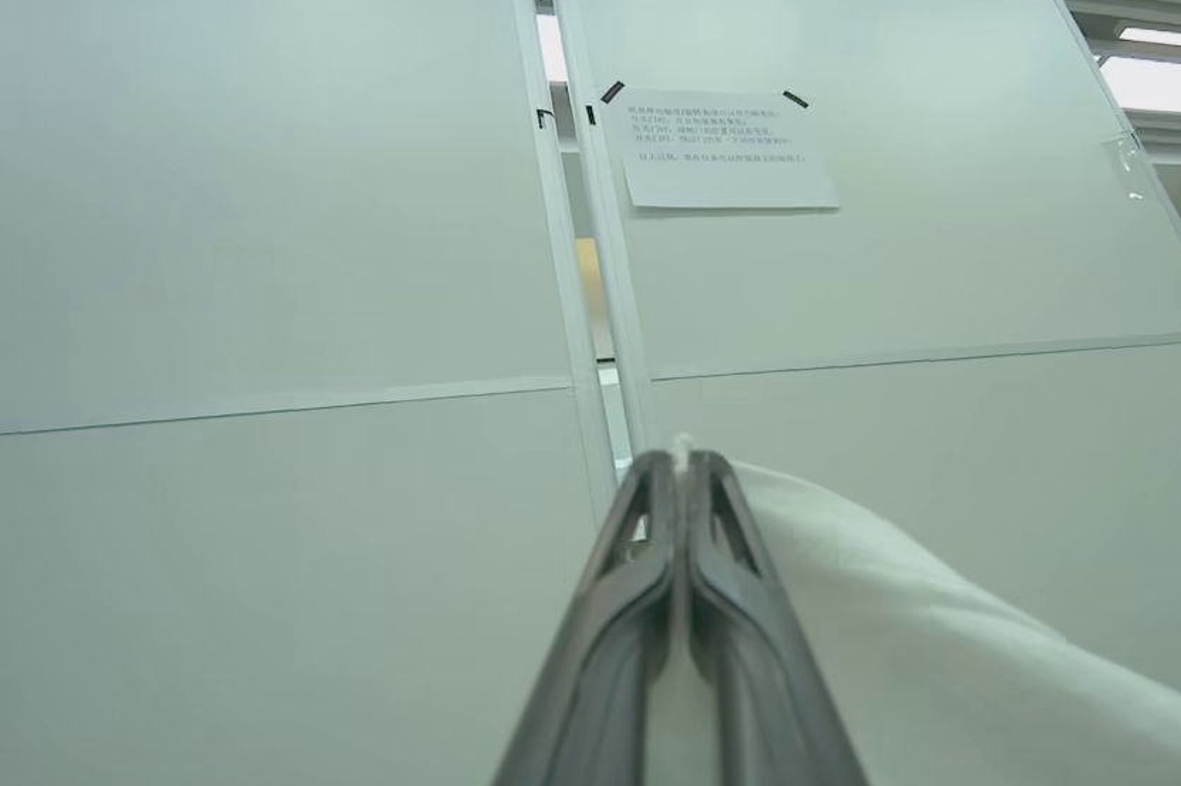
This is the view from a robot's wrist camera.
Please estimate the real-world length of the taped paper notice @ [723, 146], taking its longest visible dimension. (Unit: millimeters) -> Looks like 249 millimeters.
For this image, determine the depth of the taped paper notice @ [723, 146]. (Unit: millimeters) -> Somewhere near 790 millimeters.
